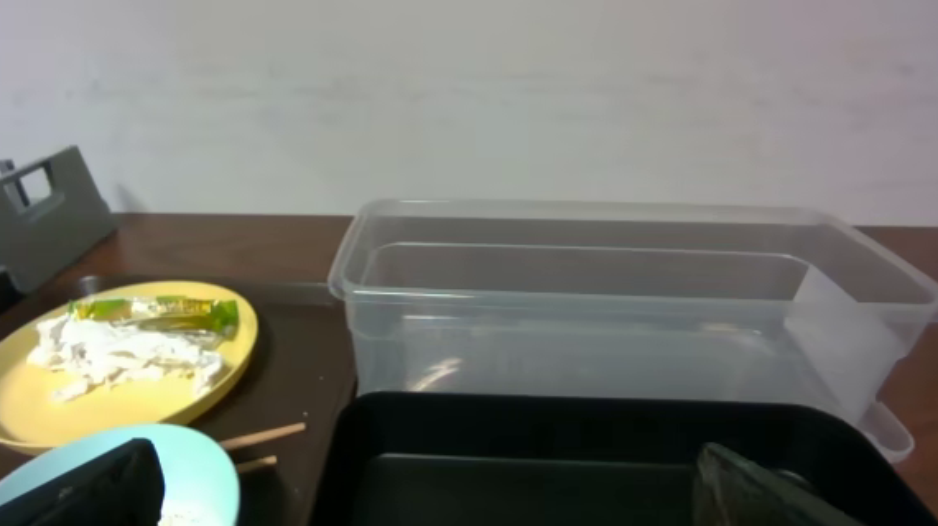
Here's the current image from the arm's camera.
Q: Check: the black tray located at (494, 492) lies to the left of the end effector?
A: No
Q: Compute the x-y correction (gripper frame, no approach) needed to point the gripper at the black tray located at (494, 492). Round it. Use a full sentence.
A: The gripper should go 2 in to the right and 6 in down.
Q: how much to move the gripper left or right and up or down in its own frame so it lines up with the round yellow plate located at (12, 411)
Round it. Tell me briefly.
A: Shift 10 in to the left and 6 in down.
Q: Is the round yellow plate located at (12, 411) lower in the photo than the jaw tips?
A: No.
